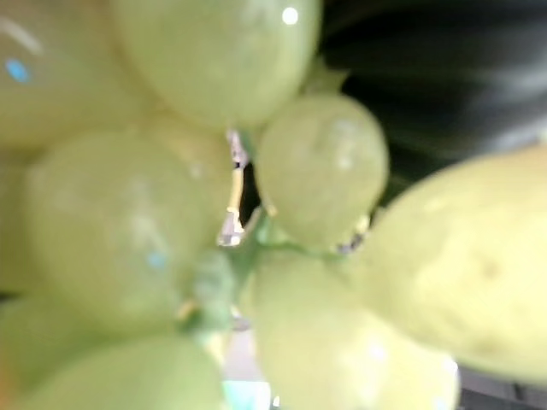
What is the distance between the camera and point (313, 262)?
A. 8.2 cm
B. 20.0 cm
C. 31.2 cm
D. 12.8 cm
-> A.
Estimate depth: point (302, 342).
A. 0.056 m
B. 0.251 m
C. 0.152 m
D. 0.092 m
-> A.
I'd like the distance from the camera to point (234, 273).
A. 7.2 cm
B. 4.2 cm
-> A.
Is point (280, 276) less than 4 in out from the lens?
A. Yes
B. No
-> A.
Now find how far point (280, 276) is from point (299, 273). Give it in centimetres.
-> 0.6 cm
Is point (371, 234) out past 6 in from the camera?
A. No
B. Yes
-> A.
